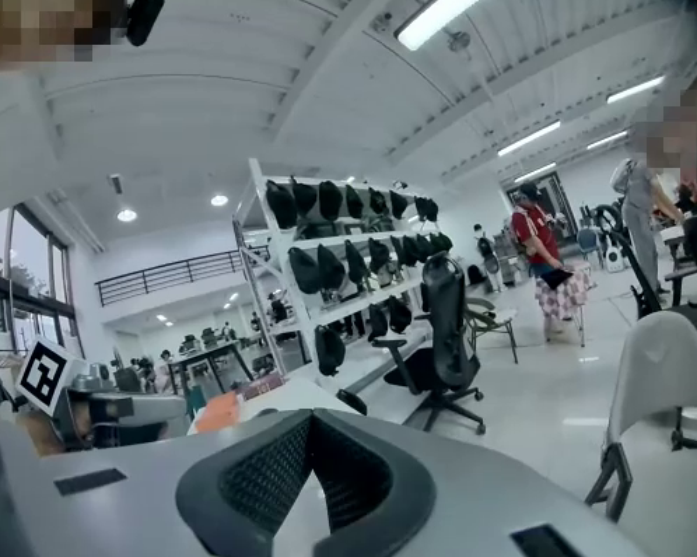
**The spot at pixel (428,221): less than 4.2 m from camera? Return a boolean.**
true

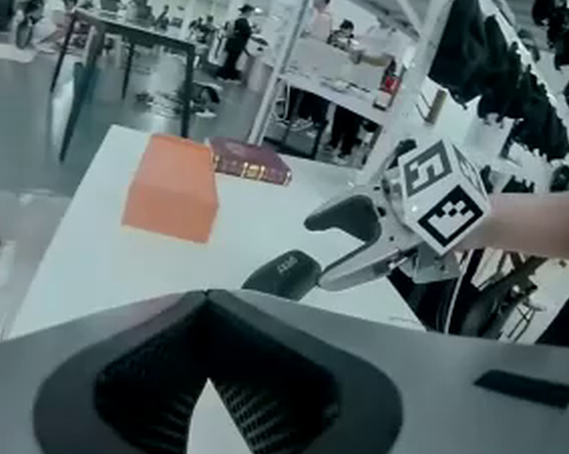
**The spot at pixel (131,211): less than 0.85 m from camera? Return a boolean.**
true

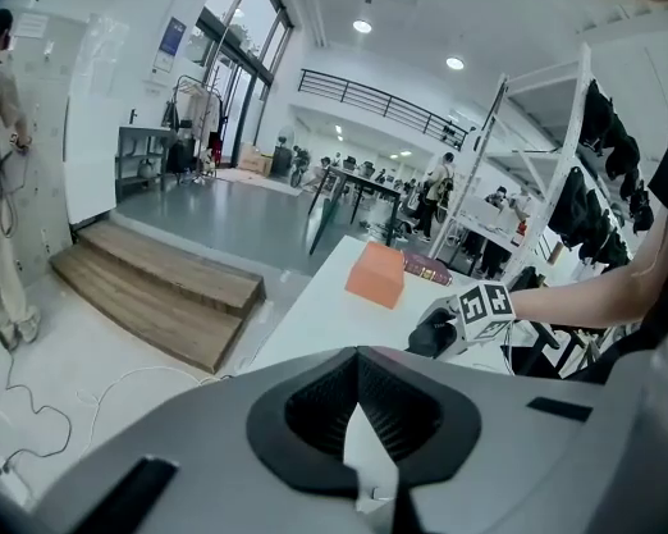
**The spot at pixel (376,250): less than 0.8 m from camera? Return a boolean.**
true

